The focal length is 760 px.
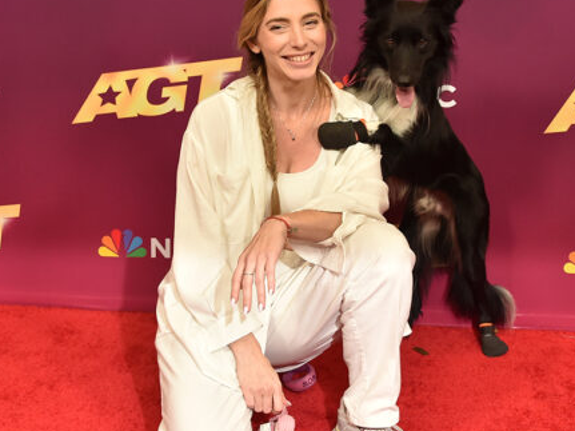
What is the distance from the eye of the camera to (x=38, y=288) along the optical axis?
2679 millimetres

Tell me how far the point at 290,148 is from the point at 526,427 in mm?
888

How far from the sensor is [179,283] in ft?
5.48

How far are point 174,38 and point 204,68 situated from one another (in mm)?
135

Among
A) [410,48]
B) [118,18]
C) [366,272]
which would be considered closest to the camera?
[366,272]

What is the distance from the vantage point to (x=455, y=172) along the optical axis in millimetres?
2227

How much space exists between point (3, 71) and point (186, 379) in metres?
1.39

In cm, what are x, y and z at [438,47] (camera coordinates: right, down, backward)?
(41, -46, -208)

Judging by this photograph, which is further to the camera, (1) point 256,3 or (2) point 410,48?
(2) point 410,48

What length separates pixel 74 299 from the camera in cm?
266

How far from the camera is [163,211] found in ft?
8.37

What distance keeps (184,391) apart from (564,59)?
1473 millimetres

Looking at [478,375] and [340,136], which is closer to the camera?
[340,136]

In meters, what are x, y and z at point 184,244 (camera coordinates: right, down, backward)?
(-0.23, 0.07, -1.69)

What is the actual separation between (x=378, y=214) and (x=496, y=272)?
831mm

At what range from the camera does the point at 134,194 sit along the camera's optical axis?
2.55 meters

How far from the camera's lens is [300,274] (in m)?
1.75

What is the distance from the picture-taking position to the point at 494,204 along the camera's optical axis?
2379mm

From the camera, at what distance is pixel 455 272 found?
2422mm

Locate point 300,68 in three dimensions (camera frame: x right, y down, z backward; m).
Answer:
(0.03, -0.33, -1.69)

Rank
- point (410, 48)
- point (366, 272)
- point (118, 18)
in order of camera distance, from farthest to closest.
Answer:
point (118, 18), point (410, 48), point (366, 272)

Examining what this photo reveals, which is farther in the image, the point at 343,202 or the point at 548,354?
the point at 548,354

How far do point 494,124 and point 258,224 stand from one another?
0.94 m
